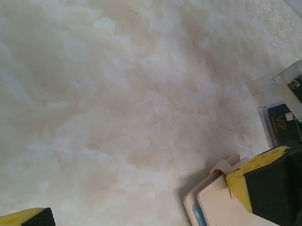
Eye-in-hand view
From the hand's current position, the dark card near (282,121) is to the right.
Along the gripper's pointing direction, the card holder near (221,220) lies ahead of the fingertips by 99 millimetres.
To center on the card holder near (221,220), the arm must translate right.
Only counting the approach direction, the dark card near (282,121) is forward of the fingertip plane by 249 millimetres.
